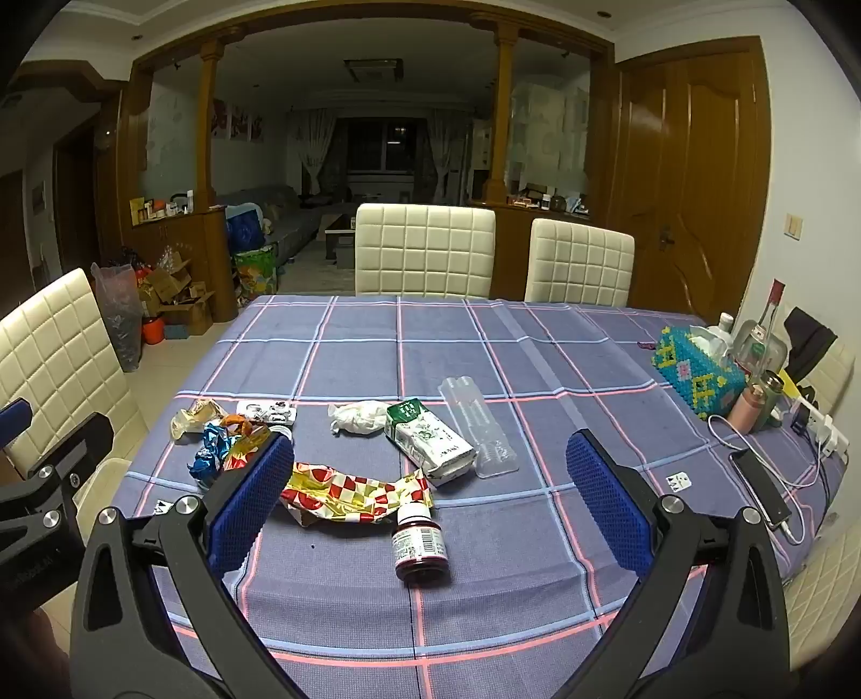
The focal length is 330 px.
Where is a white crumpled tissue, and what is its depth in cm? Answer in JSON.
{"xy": [361, 417], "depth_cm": 38.1}
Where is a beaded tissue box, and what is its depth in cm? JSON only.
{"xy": [694, 371], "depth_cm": 44.9}
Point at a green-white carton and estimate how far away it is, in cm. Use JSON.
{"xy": [431, 441], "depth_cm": 34.2}
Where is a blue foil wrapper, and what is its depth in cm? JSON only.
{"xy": [213, 455], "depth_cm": 29.1}
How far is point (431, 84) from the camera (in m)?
3.724
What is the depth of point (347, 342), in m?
0.574
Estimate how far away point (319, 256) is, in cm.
371.9
